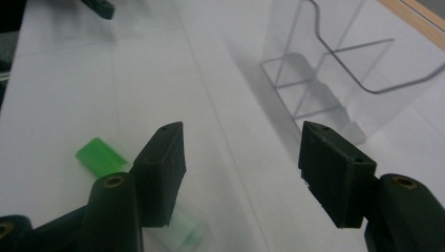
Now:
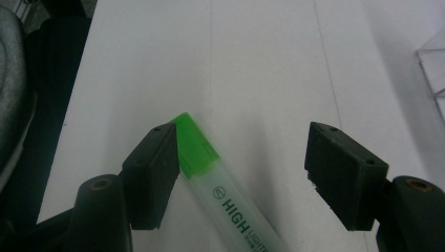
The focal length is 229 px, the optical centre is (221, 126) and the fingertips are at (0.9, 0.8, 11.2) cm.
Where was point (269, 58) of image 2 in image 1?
[161, 87]
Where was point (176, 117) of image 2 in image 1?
[88, 142]
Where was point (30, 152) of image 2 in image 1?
out of view
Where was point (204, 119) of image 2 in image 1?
[114, 139]
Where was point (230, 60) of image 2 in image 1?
[132, 94]
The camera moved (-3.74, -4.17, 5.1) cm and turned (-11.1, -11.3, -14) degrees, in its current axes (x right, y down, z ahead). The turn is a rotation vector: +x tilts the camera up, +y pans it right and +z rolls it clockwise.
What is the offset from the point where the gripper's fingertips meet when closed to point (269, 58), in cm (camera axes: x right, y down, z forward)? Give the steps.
Same point in image 1: (161, 87)
Lens distortion: small
Without the rotation = (161, 87) rotated by (11.1, 11.3, 14) degrees = (222, 33)
Shift in x = 222 - 269 = -47 px
Pixels from centre = 222 - 221 = 1 px
Depth = (focal length * move right - pixels from centre * move ahead) / shift = (229 * (-3.74) - 1 * 5.1) / (-47) = (-856.46 - 5.1) / (-47) = -861.56 / (-47) = 18.3 cm
Right of the camera = (x - centre x) * depth / focal length = (269 - 221) * 18.3 / 229 = 3.8 cm
Down from the camera = (y - centre y) * depth / focal length = (58 - 126) * 18.3 / 229 = -5.4 cm
From the fingertips = (right, down, depth) - fingertips = (3.8, -5.4, 18.3) - (0.9, 0.8, 11.2) = (2.9, -6.2, 7.1) cm
Between the fingers? no
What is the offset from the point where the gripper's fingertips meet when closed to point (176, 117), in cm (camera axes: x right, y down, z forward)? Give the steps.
Same point in image 1: (88, 142)
Lens distortion: small
Without the rotation = (88, 142) rotated by (11.1, 11.3, 14) degrees = (146, 73)
Shift in y = 73 - 117 = -44 px
Pixels from centre = 73 - 126 = -53 px
Depth = (focal length * move down - pixels from centre * move ahead) / shift = (229 * (-4.17) - (-53) * 5.1) / (-44) = (-954.93 - (-270.3)) / (-44) = -684.63 / (-44) = 15.6 cm
Right of the camera = (x - centre x) * depth / focal length = (176 - 221) * 15.6 / 229 = -3.1 cm
Down from the camera = (y - centre y) * depth / focal length = (117 - 126) * 15.6 / 229 = -0.6 cm
From the fingertips = (right, down, depth) - fingertips = (-3.1, -0.6, 15.6) - (0.9, 0.8, 11.2) = (-4.0, -1.4, 4.4) cm
Between the fingers? no
